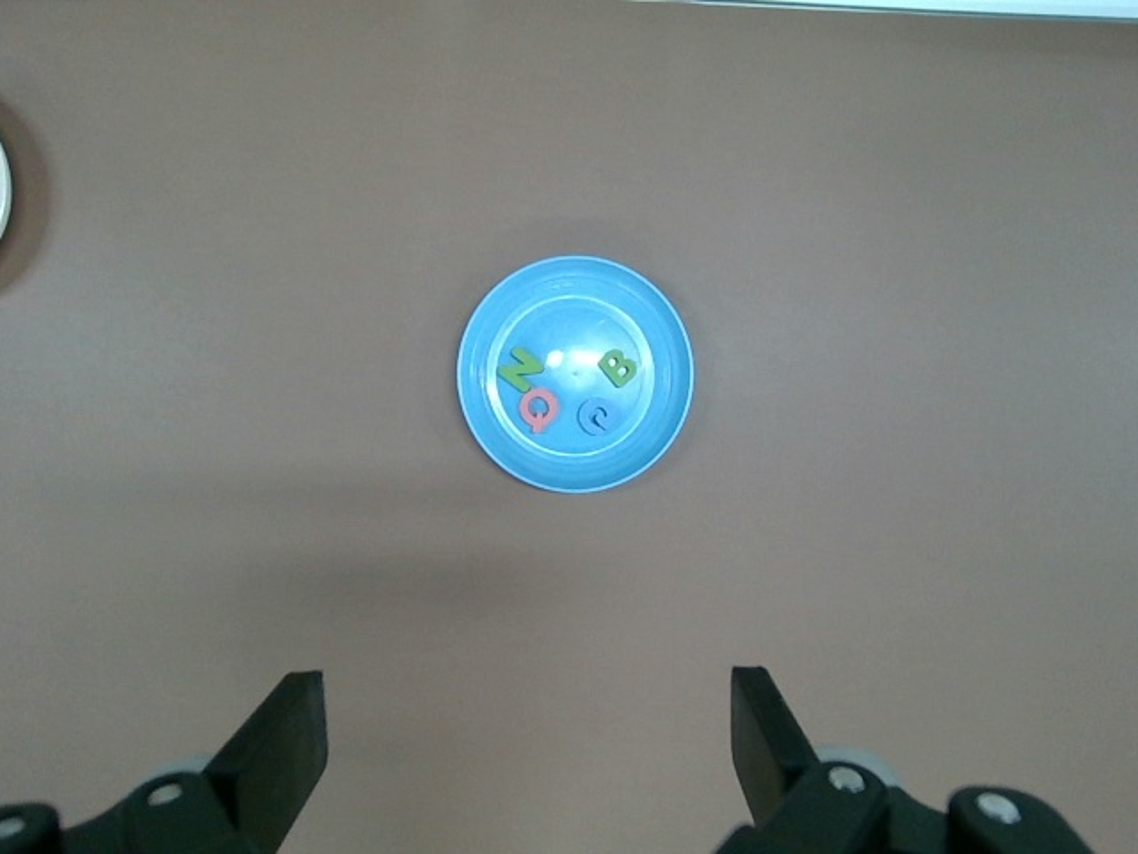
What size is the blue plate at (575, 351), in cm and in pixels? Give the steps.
Actual size ≈ 19.7 cm
Opposite edges: (457, 374), (692, 374)
Apparent size = 692 − 457 = 235 px
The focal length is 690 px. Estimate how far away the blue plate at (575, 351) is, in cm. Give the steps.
Distance = focal length × actual size / apparent size = 690 × 19.7 / 235 = 57.8 cm
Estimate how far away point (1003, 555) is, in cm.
61.3
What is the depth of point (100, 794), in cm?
60.6
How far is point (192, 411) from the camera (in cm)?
59.7
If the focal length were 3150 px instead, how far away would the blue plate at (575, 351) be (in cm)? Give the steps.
Distance = focal length × actual size / apparent size = 3150 × 19.7 / 235 = 264.1 cm
